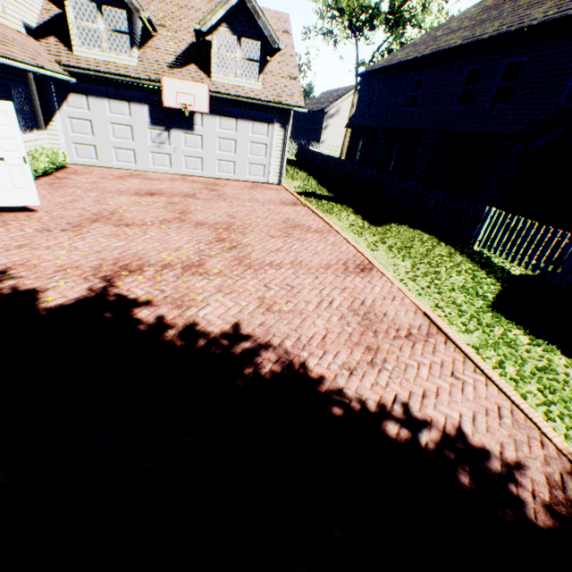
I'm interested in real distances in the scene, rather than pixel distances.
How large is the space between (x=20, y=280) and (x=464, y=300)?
8925 millimetres

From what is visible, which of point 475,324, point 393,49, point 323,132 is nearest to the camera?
point 475,324

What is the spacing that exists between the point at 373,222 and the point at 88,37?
1877 cm

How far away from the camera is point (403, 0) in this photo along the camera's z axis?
100 ft

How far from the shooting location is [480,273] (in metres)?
7.99

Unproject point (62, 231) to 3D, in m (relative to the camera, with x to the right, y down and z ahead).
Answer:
(-5.16, -1.25, 6.59)

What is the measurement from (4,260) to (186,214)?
4504mm

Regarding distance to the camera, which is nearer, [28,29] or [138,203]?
[138,203]

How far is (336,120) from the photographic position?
47156 mm

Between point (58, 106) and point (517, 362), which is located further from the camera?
point (58, 106)

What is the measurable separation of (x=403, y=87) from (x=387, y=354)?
63.0 feet

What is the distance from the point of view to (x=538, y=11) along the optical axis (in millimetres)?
11039

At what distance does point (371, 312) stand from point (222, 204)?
7.06 metres

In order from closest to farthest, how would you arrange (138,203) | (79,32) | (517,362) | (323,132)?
1. (517,362)
2. (138,203)
3. (79,32)
4. (323,132)

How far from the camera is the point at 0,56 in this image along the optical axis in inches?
281

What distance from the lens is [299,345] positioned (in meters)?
4.61

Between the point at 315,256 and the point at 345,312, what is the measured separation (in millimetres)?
2400

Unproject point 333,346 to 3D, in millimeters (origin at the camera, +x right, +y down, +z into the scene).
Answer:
(789, 995, 4719)

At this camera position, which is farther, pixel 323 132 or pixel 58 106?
pixel 323 132

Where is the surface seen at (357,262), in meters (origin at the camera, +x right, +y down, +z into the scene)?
(1.91, -0.63, 7.59)

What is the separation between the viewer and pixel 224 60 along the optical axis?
1947 centimetres

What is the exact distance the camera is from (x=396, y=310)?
589cm

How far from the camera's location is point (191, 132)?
501 inches
